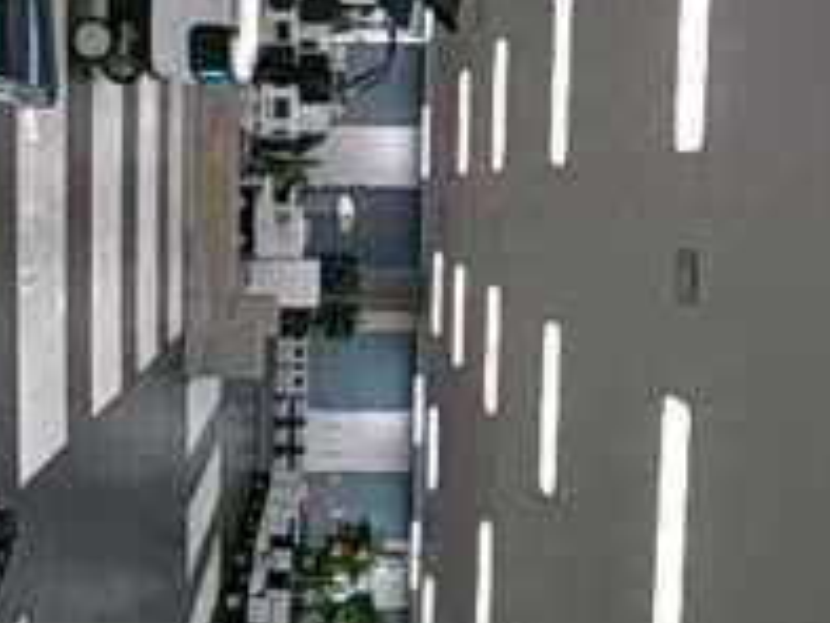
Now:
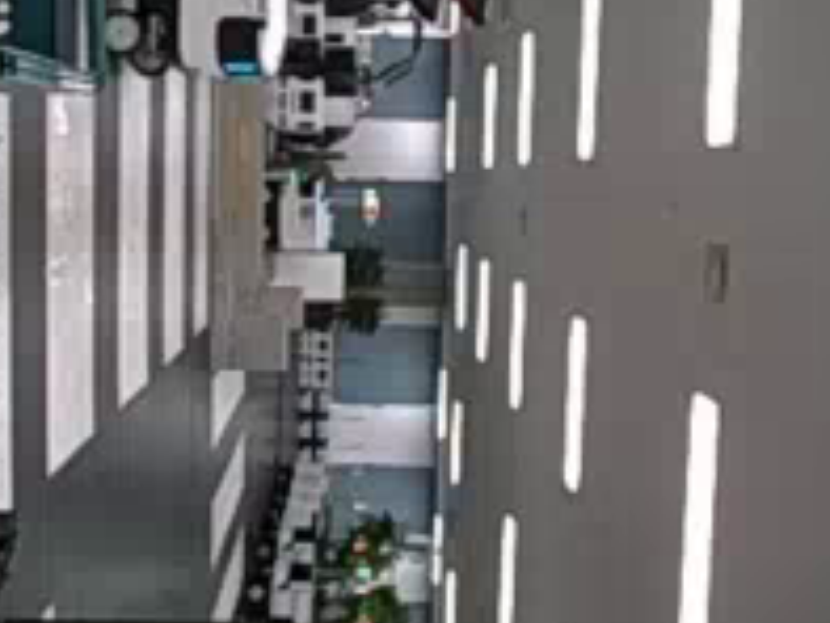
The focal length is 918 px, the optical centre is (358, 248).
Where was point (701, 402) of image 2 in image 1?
[672, 404]
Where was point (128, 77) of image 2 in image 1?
[100, 85]
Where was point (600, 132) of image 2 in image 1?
[572, 138]
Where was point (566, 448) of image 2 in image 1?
[541, 452]
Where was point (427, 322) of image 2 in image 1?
[403, 327]
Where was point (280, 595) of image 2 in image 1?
[256, 603]
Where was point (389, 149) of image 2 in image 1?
[364, 155]
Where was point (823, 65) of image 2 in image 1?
[789, 71]
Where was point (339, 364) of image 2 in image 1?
[315, 370]
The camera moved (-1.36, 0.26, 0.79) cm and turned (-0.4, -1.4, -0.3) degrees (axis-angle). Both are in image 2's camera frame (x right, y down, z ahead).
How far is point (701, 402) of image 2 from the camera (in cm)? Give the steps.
In image 1: (672, 404)
Lens distortion: small
Without the rotation = (672, 404) rotated by (0.4, 1.4, 0.3) degrees = (696, 400)
Disparity in x = 696 - 701 = -5 px, too small to triangulate
Depth ≈ 424.2 cm
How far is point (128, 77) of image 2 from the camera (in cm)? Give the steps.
In image 1: (100, 85)
Lens distortion: small
Without the rotation = (100, 85) rotated by (0.4, 1.4, 0.3) degrees = (125, 78)
Disparity in x = 125 - 128 = -3 px, too small to triangulate
Depth ≈ 408.1 cm
